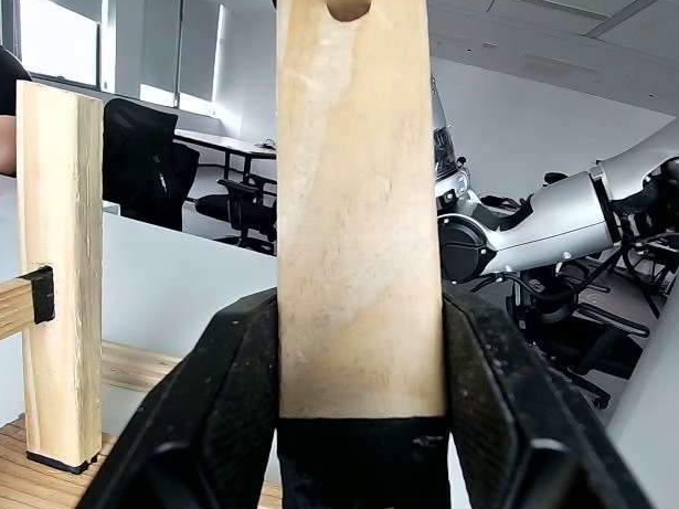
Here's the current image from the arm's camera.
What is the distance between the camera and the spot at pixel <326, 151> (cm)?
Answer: 7.9 cm or so.
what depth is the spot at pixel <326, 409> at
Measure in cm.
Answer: I'd say 7.3 cm.
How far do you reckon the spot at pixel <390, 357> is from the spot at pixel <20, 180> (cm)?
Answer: 21.7 cm or so.
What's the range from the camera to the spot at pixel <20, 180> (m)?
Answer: Roughly 0.182 m.
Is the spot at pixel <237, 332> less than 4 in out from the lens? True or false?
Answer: true
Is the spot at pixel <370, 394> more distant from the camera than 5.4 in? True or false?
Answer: false
